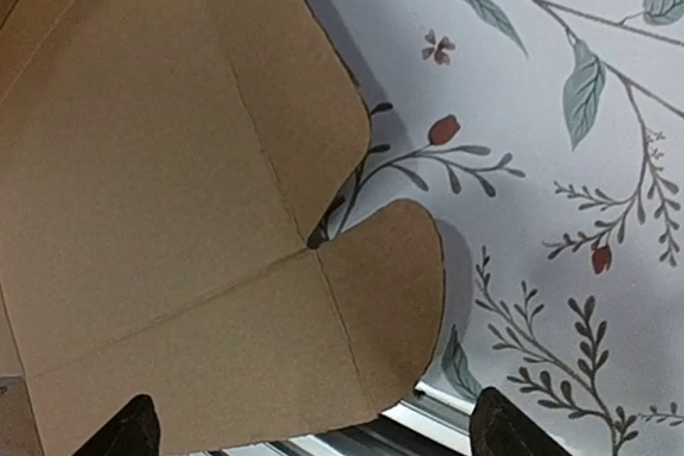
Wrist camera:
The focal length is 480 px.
Measured left/right from the fingertips, the cardboard at (x=169, y=120) sits 2.3 in left.
Ignoring sideways offset, the cardboard at (x=169, y=120) is ahead of the fingertips along the gripper's axis by 4.7 in.
The gripper, to aim squarely at the cardboard at (x=169, y=120), must move in the image up.
